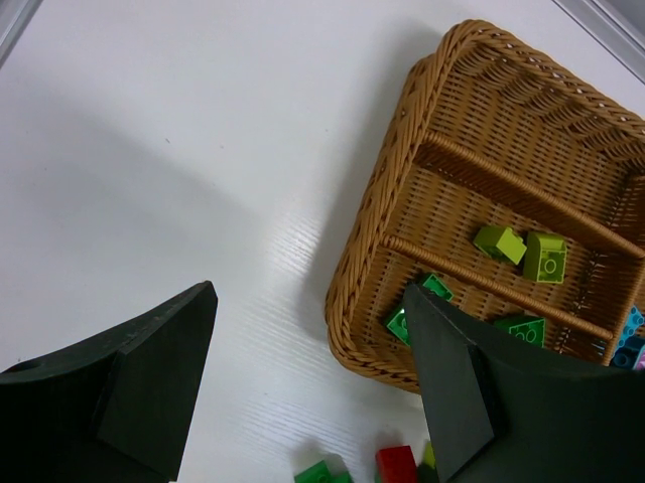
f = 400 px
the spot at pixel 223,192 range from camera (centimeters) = 32.7
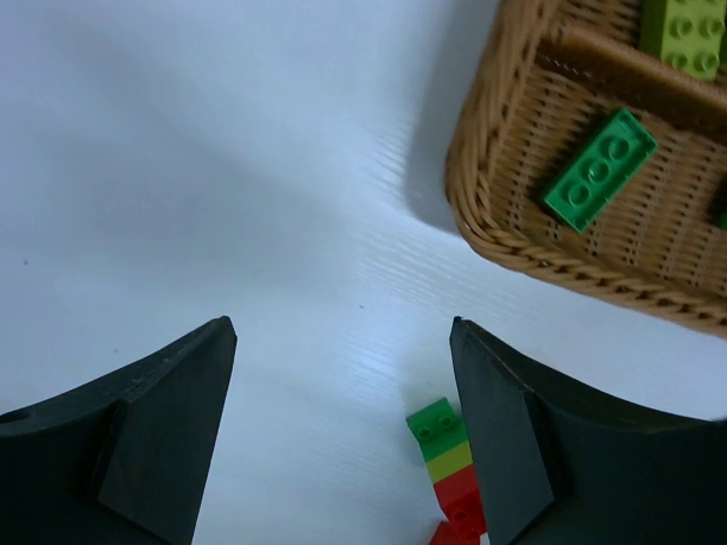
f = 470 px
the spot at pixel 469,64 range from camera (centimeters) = 25.4
